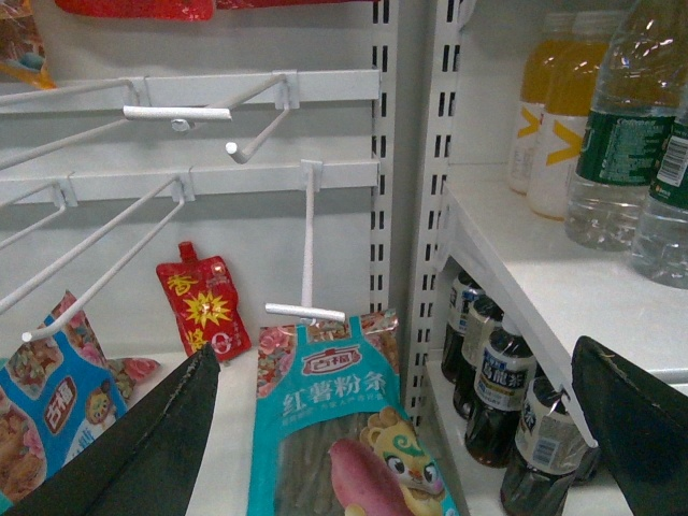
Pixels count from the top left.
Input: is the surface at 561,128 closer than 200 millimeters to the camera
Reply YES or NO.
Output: NO
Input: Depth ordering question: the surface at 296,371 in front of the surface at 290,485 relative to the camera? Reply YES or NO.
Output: NO
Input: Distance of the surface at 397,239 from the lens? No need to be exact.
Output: 605 millimeters
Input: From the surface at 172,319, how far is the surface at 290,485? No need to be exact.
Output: 299 millimeters
